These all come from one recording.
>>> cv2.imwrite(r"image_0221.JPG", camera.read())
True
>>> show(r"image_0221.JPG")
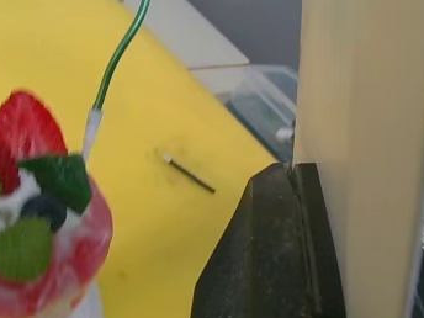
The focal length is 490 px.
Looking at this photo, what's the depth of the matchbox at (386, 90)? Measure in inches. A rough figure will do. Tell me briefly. The matchbox at (386, 90) sits about 2 in away.
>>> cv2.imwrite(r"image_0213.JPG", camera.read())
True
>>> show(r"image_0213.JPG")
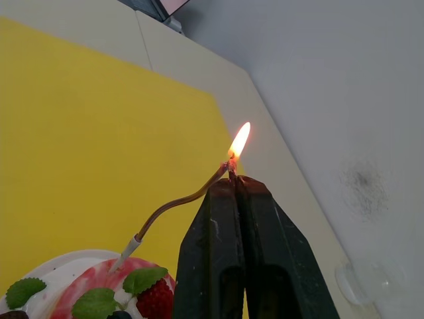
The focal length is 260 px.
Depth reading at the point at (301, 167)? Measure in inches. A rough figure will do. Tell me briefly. Somewhere near 26 in.
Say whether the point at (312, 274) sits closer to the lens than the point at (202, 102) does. yes
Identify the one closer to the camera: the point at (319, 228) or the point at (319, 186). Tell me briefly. The point at (319, 228) sits closer.
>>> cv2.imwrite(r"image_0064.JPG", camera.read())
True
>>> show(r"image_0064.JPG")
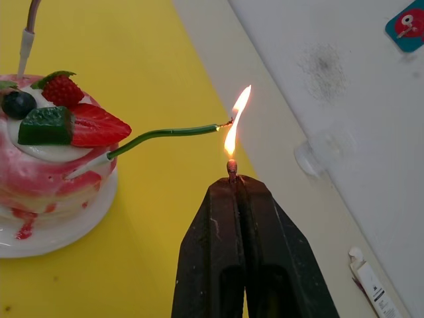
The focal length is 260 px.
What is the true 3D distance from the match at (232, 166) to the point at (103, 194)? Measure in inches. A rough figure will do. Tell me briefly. Looks like 5 in.
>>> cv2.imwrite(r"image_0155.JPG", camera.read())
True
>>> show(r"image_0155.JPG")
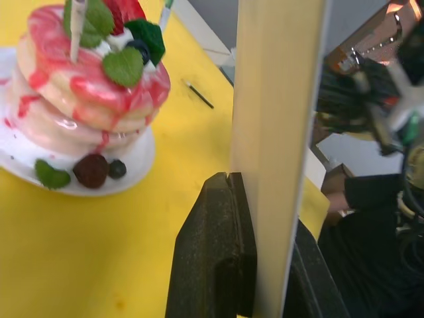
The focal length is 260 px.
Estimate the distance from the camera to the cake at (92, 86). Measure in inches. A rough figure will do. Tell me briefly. 5 in.
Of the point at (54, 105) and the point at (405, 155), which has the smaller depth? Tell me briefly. The point at (54, 105) is closer.
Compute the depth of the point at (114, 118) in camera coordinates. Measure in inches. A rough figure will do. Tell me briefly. Looks like 6 in.
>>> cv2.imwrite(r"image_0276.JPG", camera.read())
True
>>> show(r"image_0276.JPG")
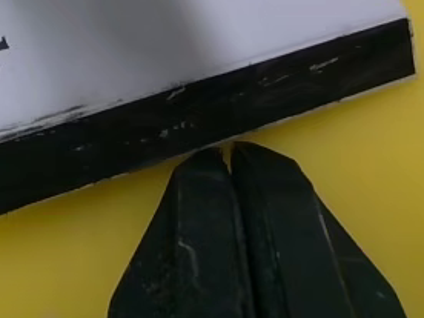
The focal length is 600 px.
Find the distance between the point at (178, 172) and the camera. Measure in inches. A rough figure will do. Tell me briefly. Estimated at 4 in.
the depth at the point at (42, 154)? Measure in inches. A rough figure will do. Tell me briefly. 4 in, roughly.
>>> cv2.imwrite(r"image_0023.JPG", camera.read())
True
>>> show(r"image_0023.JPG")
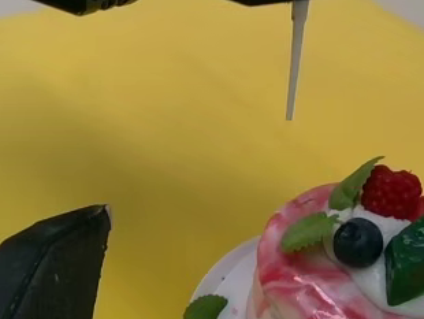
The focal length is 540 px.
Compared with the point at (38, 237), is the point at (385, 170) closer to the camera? no
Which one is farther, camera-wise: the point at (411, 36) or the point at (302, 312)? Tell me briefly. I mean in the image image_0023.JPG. the point at (411, 36)
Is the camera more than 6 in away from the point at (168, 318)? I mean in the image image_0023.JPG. yes
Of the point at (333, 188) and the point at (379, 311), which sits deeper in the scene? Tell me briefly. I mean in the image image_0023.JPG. My answer is the point at (333, 188).
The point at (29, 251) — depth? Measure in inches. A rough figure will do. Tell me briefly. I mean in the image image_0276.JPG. 4 in, roughly.
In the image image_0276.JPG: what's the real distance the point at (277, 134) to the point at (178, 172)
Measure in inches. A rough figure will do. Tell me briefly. About 1 in.
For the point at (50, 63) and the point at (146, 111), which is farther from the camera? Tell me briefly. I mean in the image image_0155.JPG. I'd go with the point at (146, 111).
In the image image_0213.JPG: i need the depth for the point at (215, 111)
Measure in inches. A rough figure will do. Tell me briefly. I'd estimate 19 in.
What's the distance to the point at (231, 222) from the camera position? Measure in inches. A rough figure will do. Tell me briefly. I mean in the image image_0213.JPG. That's 3 in.
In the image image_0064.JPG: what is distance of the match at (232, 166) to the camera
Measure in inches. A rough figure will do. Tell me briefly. I'd estimate 4 in.
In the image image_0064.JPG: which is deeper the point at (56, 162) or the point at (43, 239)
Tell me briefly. The point at (43, 239), it's more distant.
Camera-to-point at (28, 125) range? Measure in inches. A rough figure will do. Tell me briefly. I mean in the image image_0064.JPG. 5 in, roughly.
